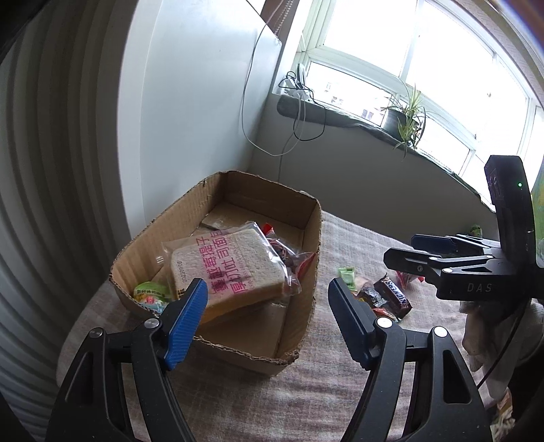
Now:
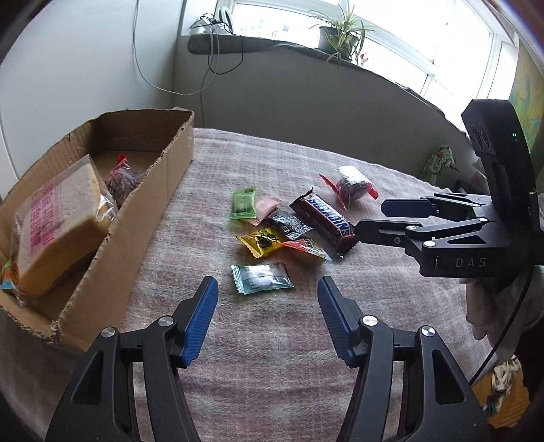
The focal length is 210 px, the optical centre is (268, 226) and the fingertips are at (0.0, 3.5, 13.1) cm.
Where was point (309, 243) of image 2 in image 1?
[386, 310]
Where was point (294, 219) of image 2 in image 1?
[378, 294]
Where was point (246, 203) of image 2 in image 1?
[350, 279]
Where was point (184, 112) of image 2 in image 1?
[311, 198]
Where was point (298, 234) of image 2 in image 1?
[380, 304]
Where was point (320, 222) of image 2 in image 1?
[390, 297]
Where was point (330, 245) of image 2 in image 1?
[394, 313]
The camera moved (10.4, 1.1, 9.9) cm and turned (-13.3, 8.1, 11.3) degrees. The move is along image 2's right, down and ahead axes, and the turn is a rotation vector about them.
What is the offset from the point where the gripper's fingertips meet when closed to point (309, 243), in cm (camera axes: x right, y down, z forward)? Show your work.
Same point in image 1: (386, 310)
Lens distortion: too large to triangulate
Depth ≈ 17.1 cm
Right of the camera = (x − centre x) × depth / focal length = (309 − 268) × 17.1 / 210 = 3.3 cm
Down from the camera = (y − centre y) × depth / focal length = (243 − 226) × 17.1 / 210 = 1.4 cm
From the fingertips = (right, down, depth) − fingertips = (3.3, 1.4, 17.1) − (0.0, 3.5, 13.1) = (3.3, -2.1, 4.0) cm
Between the fingers? no
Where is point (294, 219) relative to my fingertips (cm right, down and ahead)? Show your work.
Same point in image 1: (378, 294)
Lens distortion: too large to triangulate
Depth ≈ 19.6 cm
Right of the camera = (x − centre x) × depth / focal length = (294 − 268) × 19.6 / 210 = 2.4 cm
Down from the camera = (y − centre y) × depth / focal length = (219 − 226) × 19.6 / 210 = -0.7 cm
From the fingertips = (right, down, depth) − fingertips = (2.4, -0.7, 19.6) − (0.0, 3.5, 13.1) = (2.4, -4.2, 6.5) cm
Between the fingers? no
